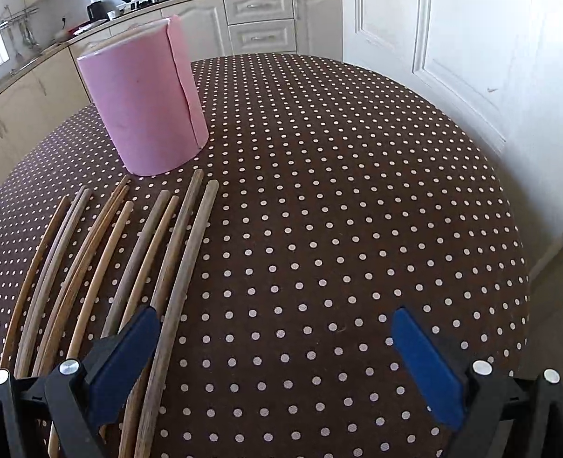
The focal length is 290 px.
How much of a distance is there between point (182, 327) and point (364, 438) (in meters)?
0.100

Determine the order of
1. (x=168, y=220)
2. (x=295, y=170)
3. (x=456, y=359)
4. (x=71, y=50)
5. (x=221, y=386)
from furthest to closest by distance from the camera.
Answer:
(x=71, y=50) > (x=295, y=170) > (x=168, y=220) > (x=221, y=386) > (x=456, y=359)

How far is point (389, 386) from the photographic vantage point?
0.352ft

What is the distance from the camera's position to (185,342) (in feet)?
0.416

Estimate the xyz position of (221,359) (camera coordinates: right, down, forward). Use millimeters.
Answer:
(-27, 60, 121)

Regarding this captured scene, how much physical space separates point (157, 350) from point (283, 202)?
112 millimetres

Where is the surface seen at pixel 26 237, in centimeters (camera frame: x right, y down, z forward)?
(-22.8, 0.8, 18.3)

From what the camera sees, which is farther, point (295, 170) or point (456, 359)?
point (295, 170)

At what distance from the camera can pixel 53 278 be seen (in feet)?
0.506

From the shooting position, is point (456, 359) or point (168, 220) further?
point (168, 220)

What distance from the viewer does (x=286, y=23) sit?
1351mm

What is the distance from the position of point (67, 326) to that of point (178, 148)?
15.1cm

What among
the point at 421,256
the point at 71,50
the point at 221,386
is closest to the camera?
the point at 221,386

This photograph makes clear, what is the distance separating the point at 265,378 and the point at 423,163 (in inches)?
7.00

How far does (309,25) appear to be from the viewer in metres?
1.355

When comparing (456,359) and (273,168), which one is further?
(273,168)

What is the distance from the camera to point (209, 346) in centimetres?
12.5

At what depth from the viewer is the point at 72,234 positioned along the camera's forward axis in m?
0.180

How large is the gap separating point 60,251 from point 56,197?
0.086 metres

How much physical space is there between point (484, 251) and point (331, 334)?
0.105 metres

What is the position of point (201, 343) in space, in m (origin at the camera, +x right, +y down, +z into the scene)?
(-0.038, 0.055, 0.126)

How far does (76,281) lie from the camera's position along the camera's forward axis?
150 mm

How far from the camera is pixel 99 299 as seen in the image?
0.145 meters
